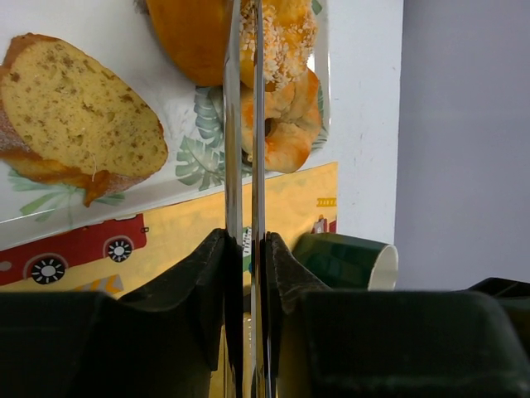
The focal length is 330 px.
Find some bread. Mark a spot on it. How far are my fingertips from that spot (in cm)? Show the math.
Where the fingertips would meet: at (247, 238), depth ≈ 14.9 cm
Bread: at (78, 128), depth ≈ 18.9 cm
Forward = object depth - fingertip depth = 18.9 - 14.9 = 4.0 cm
Right of the fingertips ≈ -10.1 cm
Down from the fingertips ≈ -6.0 cm
Straight-line distance = √(forward² + right² + down²) = √(4.0² + (-10.1)² + (-6.0)²) = 12.4 cm
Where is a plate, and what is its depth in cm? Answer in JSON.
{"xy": [111, 29], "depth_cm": 21.5}
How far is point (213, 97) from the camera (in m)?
0.284
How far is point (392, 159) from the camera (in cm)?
63.2
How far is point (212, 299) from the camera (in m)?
0.109
